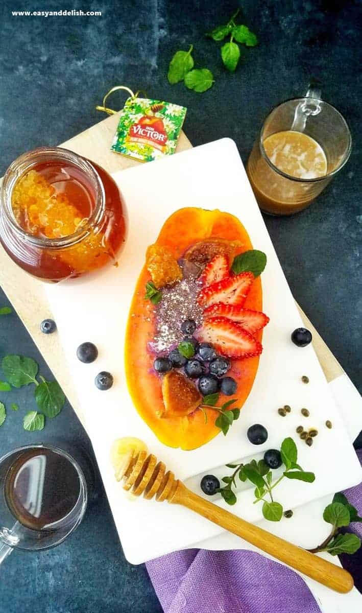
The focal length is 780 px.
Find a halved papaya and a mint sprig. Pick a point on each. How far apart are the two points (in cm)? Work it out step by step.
Halved papaya: at (143, 328), depth ≈ 57.2 cm
Mint sprig: at (266, 479), depth ≈ 56.9 cm
Offset across the image ≈ 14.2 cm
Depth offset = 57.2 − 56.9 = 0.3 cm
Total distance = √(offset across the image² + depth offset²) = √(14.2² + 0.3²) = 14.2 cm
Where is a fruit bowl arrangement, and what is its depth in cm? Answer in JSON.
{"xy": [195, 327], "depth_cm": 55.8}
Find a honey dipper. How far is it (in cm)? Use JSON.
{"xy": [178, 493], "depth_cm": 54.5}
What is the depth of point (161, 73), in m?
0.67
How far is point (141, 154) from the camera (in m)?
0.61
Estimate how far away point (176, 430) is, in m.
0.56
